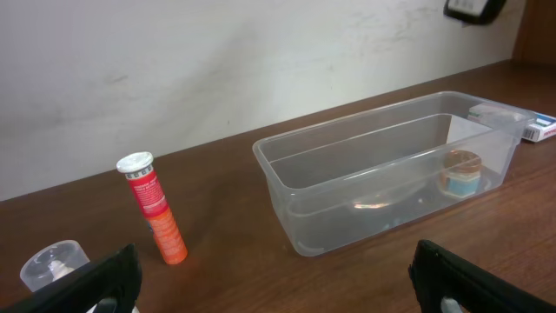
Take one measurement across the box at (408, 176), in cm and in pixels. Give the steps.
Physical size ≈ 15.7 cm
Endpoints: (385, 106), (421, 216)
Size in pixels = √((421 - 385)² + (216 - 106)²) = 116 px
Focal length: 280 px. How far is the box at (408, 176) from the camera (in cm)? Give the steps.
Distance from the camera = focal length × physical size / size in pixels = 280 × 15.7 / 116 = 37.9 cm
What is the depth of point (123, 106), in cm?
55.8
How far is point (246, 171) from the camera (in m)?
0.502
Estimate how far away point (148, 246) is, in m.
0.369
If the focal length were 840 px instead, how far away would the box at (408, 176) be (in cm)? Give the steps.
Distance from the camera = focal length × physical size / size in pixels = 840 × 15.7 / 116 = 113.7 cm
